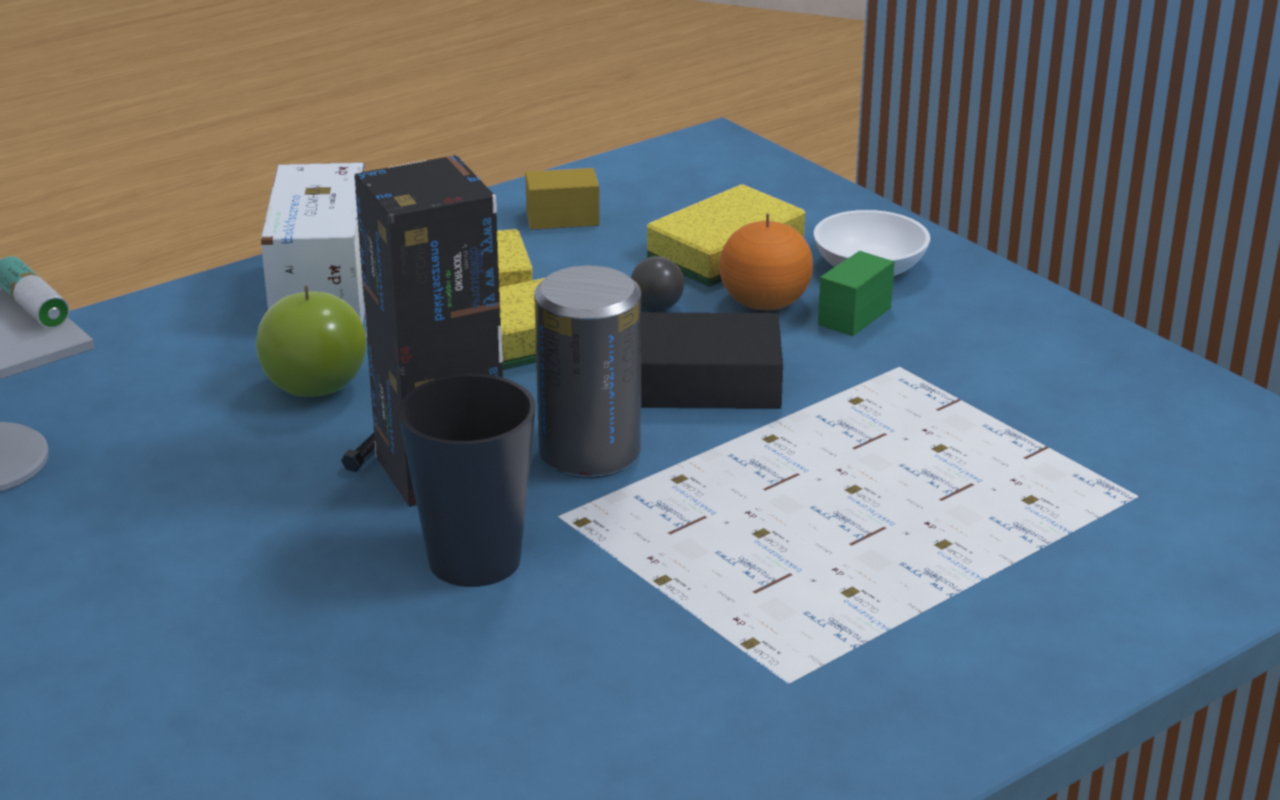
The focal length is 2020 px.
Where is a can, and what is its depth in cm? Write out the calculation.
Position in the image: (588, 370)
Opposite edges: (587, 266), (587, 477)
Apparent span = 477 - 266 = 211 px
Real span ≈ 13.3 cm
Depth = focal length × real span / apparent span = 2020 × 13.3 / 211 = 127.3 cm
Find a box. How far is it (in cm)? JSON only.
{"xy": [313, 233], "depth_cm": 141.1}
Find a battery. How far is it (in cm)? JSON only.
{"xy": [32, 293], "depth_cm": 124.1}
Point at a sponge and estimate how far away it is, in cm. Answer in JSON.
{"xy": [712, 228], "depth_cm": 153.0}
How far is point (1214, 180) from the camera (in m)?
1.590
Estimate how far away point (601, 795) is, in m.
1.029
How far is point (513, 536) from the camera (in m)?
1.177
